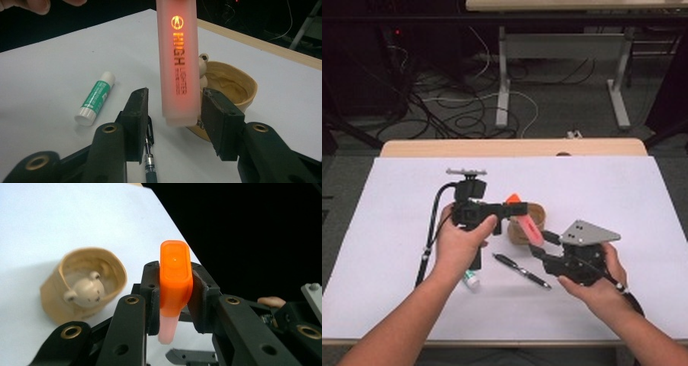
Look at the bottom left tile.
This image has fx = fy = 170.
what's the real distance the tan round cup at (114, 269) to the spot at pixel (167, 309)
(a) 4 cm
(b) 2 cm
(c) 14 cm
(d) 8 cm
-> c
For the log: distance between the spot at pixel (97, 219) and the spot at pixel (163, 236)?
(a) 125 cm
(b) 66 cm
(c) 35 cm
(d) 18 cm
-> d
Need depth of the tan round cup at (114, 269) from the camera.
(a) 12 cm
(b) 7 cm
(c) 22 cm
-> c
